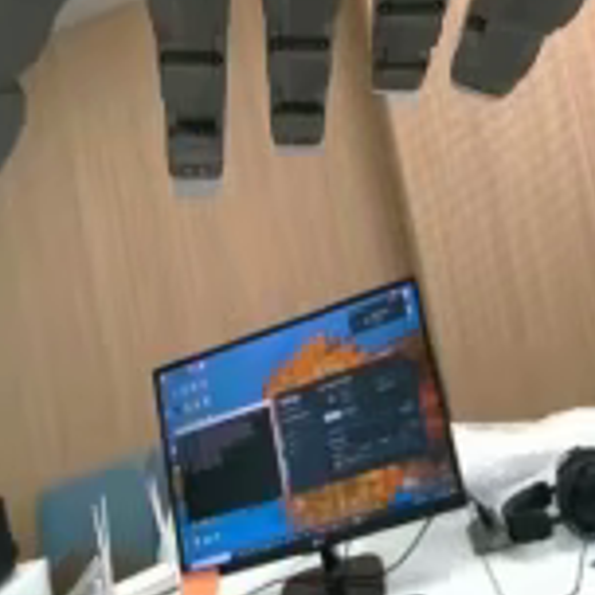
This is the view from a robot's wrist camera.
Query: Tell me how far into the scene the spot at <287, 182> sits, measured from the camera. Answer in a sentence.
Result: I'd estimate 2.82 m.
Query: Camera-to-spot at <91, 428> range? Tell me briefly.
Result: Depth: 2.77 m.
Query: What's the range from the camera to the spot at <452, 103>? Tell me briefly.
Result: Somewhere near 2.57 m.
